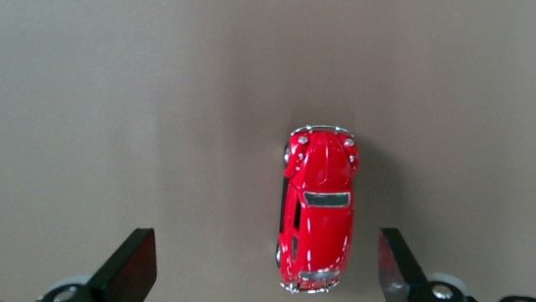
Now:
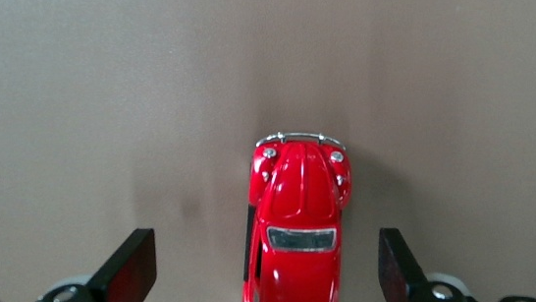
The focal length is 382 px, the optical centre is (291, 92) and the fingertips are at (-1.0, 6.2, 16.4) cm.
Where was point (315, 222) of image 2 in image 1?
[336, 187]
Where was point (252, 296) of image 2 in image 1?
[291, 240]
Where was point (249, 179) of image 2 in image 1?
[285, 159]
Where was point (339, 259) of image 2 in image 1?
[352, 214]
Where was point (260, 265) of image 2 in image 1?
[299, 217]
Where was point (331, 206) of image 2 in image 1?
[346, 176]
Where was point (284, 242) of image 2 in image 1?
[315, 201]
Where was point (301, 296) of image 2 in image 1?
[325, 240]
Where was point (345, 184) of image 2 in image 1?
[355, 162]
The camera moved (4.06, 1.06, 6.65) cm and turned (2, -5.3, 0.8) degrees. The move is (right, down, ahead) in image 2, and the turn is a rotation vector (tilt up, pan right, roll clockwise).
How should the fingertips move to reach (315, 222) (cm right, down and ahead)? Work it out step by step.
Same point in image 1: (336, 187)
Lens distortion: small
With the camera's turn undone = (336, 187) rotated by (-2, 5.3, -0.8) degrees = (374, 202)
Disparity in x = 374 − 315 = 59 px
Pixels from centre = 374 − 291 = 83 px
Depth = (focal length × move right − pixels from centre × move ahead) ÷ disparity = (382 × 4.06 − 83 × 6.65) ÷ 59 = (1550.92 − 551.95) ÷ 59 = 998.97 ÷ 59 = 16.9 cm
Right of the camera = (x − centre x) × depth ÷ focal length = (315 − 291) × 16.9 ÷ 382 = 1.1 cm
Down from the camera = (y − centre y) × depth ÷ focal length = (222 − 92) × 16.9 ÷ 382 = 5.8 cm
From the fingertips = (right, down, depth) − fingertips = (1.1, 5.8, 16.9) − (-1.0, 6.2, 16.4) = (2.1, -0.4, 0.5) cm
Between the fingers? maybe
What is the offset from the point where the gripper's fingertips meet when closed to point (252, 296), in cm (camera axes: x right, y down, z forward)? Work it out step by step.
Same point in image 1: (291, 240)
Lens distortion: small
With the camera's turn undone = (291, 240) rotated by (-2, 5.3, -0.8) degrees = (329, 256)
Disparity in x = 329 − 252 = 77 px
Pixels from centre = 329 − 291 = 38 px
Depth = (focal length × move right − pixels from centre × move ahead) ÷ disparity = (382 × 4.06 − 38 × 6.65) ÷ 77 = (1550.92 − 252.7) ÷ 77 = 1298.22 ÷ 77 = 16.9 cm
Right of the camera = (x − centre x) × depth ÷ focal length = (252 − 291) × 16.9 ÷ 382 = -1.7 cm
Down from the camera = (y − centre y) × depth ÷ focal length = (296 − 92) × 16.9 ÷ 382 = 9.0 cm
From the fingertips = (right, down, depth) − fingertips = (-1.7, 9.0, 16.9) − (-1.0, 6.2, 16.4) = (-0.7, 2.8, 0.5) cm
Between the fingers? no
